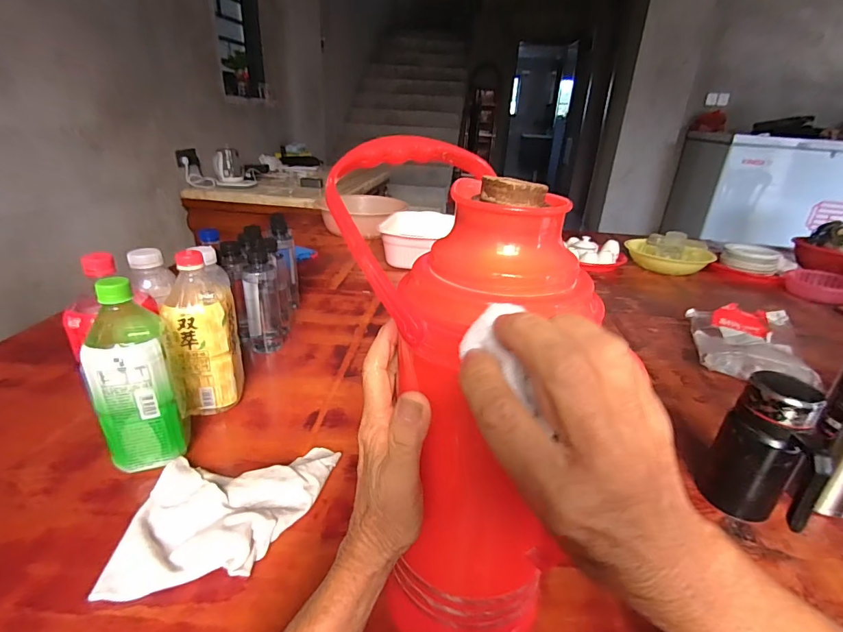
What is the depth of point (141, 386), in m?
0.436
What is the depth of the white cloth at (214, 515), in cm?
44.1
